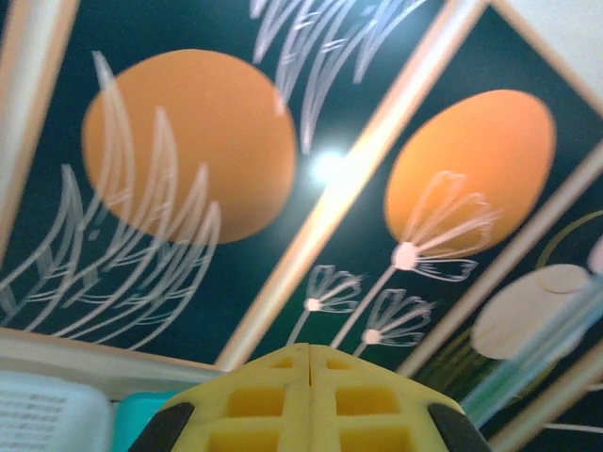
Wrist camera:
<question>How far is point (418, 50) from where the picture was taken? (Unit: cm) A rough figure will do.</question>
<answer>Roughly 41 cm</answer>
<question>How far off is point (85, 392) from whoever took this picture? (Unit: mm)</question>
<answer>Roughly 459 mm</answer>
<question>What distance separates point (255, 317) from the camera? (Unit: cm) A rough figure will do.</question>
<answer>Roughly 56 cm</answer>
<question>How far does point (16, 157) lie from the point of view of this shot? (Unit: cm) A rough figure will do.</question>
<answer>Roughly 37 cm</answer>
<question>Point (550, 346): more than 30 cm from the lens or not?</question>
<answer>Yes</answer>
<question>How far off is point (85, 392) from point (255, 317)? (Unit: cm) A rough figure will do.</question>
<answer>Roughly 24 cm</answer>
